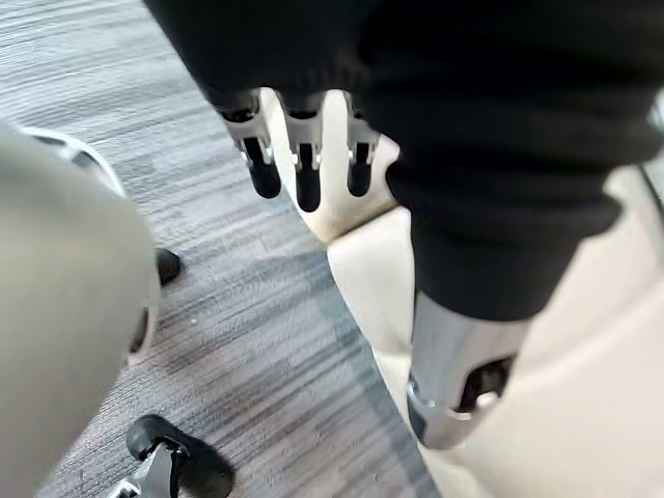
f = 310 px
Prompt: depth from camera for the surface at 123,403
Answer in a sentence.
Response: Looking through the camera, the surface at 123,403 is about 50.4 centimeters away.

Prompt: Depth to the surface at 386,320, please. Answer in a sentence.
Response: The range from the camera to the surface at 386,320 is 44.8 centimeters.

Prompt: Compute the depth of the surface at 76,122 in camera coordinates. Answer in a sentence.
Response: The depth of the surface at 76,122 is 54.5 centimeters.

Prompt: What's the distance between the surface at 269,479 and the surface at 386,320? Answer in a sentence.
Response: A straight line from the surface at 269,479 to the surface at 386,320 would be 37.1 centimeters long.

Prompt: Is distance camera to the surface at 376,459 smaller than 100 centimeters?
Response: Yes.

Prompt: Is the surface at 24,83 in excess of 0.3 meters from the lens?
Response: Yes.

